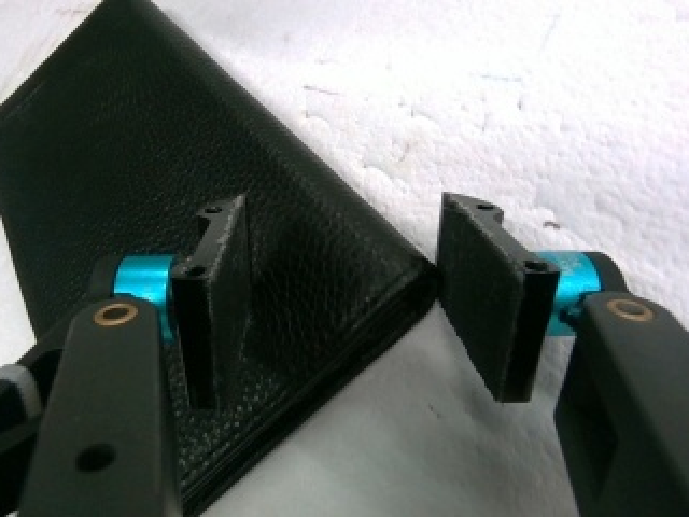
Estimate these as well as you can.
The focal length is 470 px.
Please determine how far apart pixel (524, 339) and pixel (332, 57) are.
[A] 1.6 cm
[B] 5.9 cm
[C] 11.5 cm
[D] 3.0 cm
[C] 11.5 cm
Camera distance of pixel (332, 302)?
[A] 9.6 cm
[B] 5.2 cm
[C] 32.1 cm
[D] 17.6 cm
[A] 9.6 cm
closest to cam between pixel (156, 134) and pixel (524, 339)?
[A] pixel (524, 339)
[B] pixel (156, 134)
[A] pixel (524, 339)
